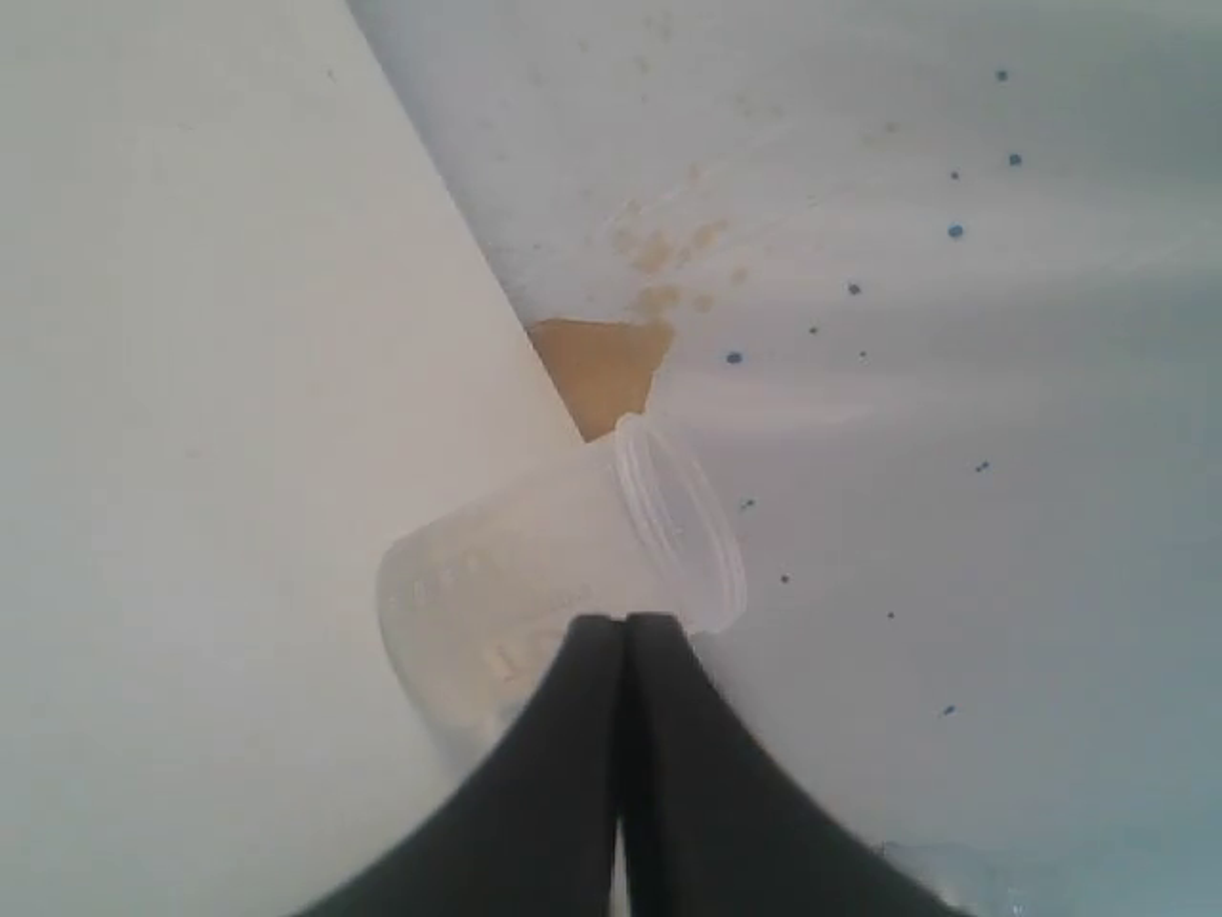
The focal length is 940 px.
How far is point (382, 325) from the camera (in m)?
0.532
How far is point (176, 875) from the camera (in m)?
0.275
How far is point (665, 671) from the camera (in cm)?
9.8
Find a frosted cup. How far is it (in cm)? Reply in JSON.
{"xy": [617, 530], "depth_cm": 37.4}
